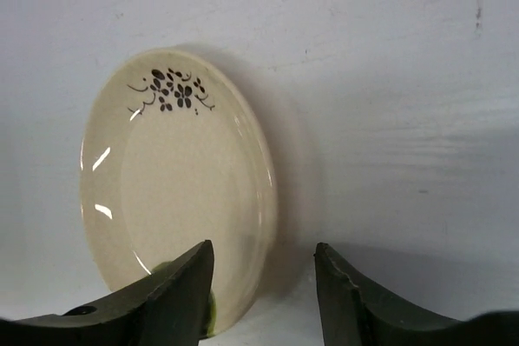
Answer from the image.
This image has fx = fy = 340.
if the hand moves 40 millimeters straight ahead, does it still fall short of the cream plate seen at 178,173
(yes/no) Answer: yes
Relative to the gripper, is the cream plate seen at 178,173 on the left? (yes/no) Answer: yes
